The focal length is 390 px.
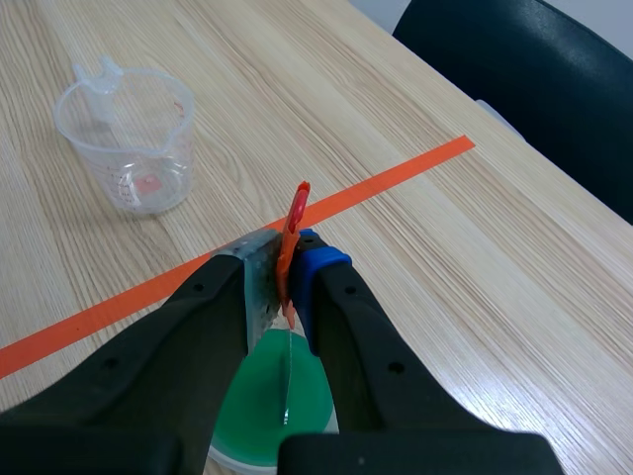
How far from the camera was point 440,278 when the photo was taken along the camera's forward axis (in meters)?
0.327

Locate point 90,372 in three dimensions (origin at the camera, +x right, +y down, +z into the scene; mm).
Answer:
(-38, 22, 63)

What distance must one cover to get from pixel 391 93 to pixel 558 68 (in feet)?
0.701

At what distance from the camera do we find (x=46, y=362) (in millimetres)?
252

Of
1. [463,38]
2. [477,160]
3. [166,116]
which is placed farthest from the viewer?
[463,38]

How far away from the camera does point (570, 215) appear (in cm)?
38.9

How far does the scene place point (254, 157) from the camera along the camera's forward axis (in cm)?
37.9

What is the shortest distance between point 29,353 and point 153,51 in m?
0.357

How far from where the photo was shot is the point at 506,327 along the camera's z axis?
309mm

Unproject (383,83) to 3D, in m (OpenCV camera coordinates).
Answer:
(0.076, -0.187, 0.476)

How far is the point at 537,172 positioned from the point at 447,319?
22.3 cm

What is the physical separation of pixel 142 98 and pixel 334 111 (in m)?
0.203

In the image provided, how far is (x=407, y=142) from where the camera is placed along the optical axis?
0.420 metres

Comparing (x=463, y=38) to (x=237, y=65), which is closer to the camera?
(x=237, y=65)

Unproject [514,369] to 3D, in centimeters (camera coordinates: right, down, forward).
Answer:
(14.6, 10.2, 29.0)

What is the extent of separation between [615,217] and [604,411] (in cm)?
21.0

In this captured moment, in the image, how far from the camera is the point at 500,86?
0.532m

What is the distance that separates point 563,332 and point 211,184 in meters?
0.327

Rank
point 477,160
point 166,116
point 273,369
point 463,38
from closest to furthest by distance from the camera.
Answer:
point 273,369 → point 166,116 → point 477,160 → point 463,38

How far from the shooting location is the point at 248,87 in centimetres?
43.8

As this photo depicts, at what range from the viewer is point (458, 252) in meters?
0.345

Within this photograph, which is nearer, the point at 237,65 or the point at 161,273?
the point at 161,273

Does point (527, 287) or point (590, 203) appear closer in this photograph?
point (527, 287)
